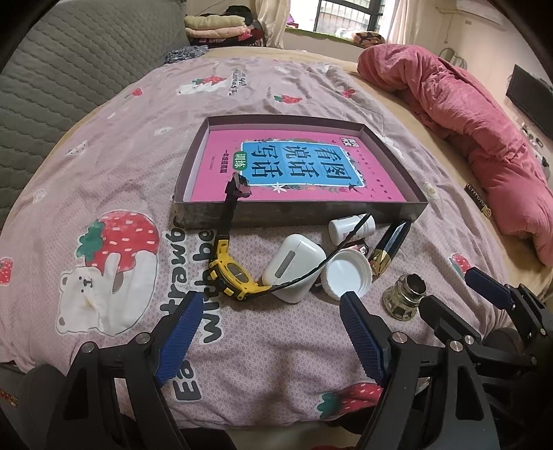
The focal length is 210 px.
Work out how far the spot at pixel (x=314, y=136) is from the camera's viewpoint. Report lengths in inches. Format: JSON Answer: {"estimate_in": 13.8}
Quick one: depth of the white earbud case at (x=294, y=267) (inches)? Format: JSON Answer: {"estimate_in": 7.3}
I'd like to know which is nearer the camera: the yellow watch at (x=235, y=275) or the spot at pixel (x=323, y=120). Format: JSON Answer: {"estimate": "yellow watch at (x=235, y=275)"}
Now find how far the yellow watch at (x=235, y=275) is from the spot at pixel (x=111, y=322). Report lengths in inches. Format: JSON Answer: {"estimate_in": 5.2}
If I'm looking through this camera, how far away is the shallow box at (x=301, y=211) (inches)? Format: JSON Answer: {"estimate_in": 8.4}
